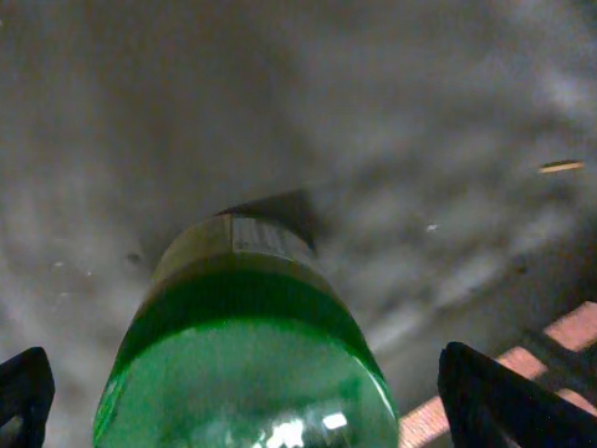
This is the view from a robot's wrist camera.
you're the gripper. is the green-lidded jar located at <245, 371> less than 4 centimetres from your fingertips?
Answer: Yes
